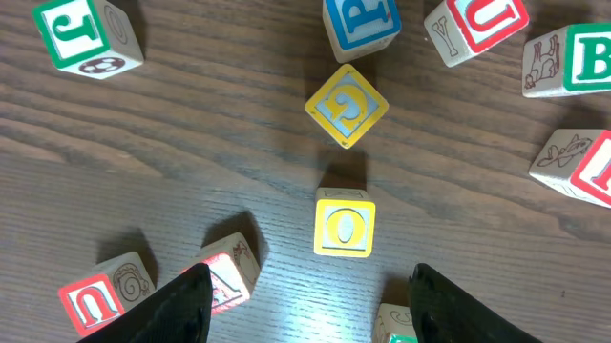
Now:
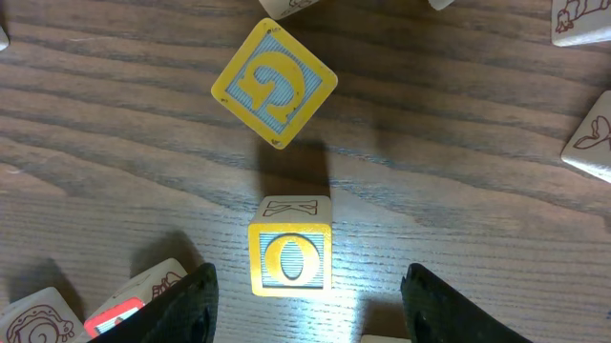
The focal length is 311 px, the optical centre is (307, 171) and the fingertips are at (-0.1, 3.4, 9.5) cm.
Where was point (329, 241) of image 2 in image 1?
[373, 216]
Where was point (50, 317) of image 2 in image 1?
[135, 274]
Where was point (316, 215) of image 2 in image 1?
[363, 198]
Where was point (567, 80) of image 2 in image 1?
[532, 120]
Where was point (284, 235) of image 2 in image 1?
[342, 209]
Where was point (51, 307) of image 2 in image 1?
[135, 266]
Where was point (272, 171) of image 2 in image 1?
[326, 169]
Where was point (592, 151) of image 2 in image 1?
[548, 168]
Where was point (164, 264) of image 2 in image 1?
[235, 235]
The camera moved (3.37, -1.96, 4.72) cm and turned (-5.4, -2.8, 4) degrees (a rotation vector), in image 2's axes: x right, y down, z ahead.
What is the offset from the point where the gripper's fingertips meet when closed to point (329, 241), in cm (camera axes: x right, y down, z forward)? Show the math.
Same point in image 1: (373, 216)
Lens distortion: small
Without the rotation = (373, 216) rotated by (5.4, 2.8, -4) degrees = (390, 182)
Disparity in x = 390 - 329 = 61 px
Pixels from centre = 390 - 307 = 83 px
Depth = (focal length * move right - pixels from centre * move ahead) / disparity = (311 * 3.37 - 83 * 4.72) / 61 = (1048.07 - 391.76) / 61 = 656.31 / 61 = 10.8 cm
Right of the camera = (x - centre x) * depth / focal length = (329 - 307) * 10.8 / 311 = 0.8 cm
Down from the camera = (y - centre y) * depth / focal length = (241 - 171) * 10.8 / 311 = 2.4 cm
From the fingertips = (right, down, depth) - fingertips = (0.8, 2.4, 10.8) - (-0.1, 3.4, 9.5) = (0.9, -1.0, 1.3) cm
If I closed now, would that point be between the fingertips? no
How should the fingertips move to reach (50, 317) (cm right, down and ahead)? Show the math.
Same point in image 1: (135, 274)
Lens distortion: small
Without the rotation = (135, 274) rotated by (5.4, 2.8, -4) degrees = (165, 251)
Disparity in x = 165 - 50 = 115 px
Pixels from centre = 165 - 307 = -142 px
Depth = (focal length * move right - pixels from centre * move ahead) / disparity = (311 * 3.37 - (-142) * 4.72) / 115 = (1048.07 - (-670.24)) / 115 = 1718.31 / 115 = 14.9 cm
Right of the camera: about -12.5 cm
Down from the camera: about 7.1 cm
From the fingertips = (right, down, depth) - fingertips = (-12.5, 7.1, 14.9) - (-0.1, 3.4, 9.5) = (-12.4, 3.7, 5.4) cm
If I closed now, would that point be between the fingertips? no
